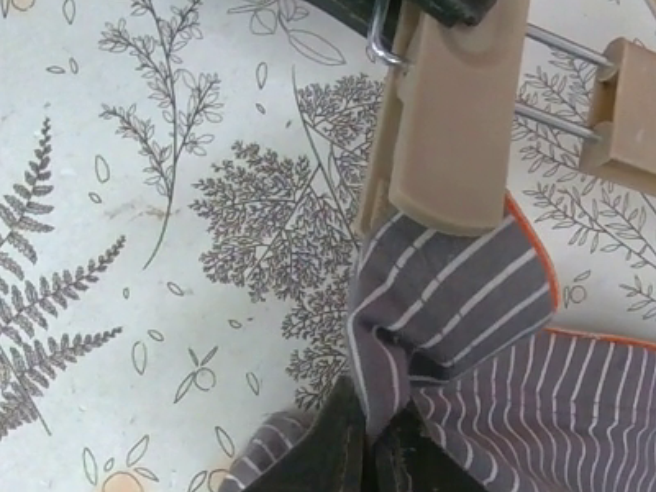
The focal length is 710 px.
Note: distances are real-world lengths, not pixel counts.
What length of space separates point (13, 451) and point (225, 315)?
0.074 m

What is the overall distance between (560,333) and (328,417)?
140 millimetres

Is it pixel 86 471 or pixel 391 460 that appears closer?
pixel 391 460

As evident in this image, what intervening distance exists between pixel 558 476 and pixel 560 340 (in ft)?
0.147

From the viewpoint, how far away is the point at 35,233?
225 millimetres

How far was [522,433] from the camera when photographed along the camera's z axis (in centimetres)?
22.5

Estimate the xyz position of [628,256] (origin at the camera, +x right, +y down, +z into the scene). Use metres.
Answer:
(0.108, 0.004, 0.247)

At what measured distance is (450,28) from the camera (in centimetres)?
13.3

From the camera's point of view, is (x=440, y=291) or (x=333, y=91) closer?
(x=440, y=291)

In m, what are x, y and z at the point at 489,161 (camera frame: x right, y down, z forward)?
(0.029, -0.015, 0.127)

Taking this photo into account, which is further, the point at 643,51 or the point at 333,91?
the point at 333,91

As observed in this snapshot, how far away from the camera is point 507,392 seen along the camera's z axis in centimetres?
22.5

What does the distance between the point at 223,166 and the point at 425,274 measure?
0.389ft

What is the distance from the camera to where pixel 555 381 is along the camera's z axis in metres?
0.228

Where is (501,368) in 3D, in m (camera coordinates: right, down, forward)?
(0.056, 0.039, 0.223)

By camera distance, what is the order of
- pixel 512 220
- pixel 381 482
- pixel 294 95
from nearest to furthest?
1. pixel 381 482
2. pixel 512 220
3. pixel 294 95

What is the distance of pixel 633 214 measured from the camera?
25.0cm

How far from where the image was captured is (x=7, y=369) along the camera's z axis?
0.715 feet

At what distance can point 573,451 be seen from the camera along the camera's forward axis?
22.5cm

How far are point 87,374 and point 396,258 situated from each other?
0.424 ft

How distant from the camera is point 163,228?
0.755 ft

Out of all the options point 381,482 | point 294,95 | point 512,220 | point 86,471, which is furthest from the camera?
point 294,95

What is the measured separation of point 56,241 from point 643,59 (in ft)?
0.566
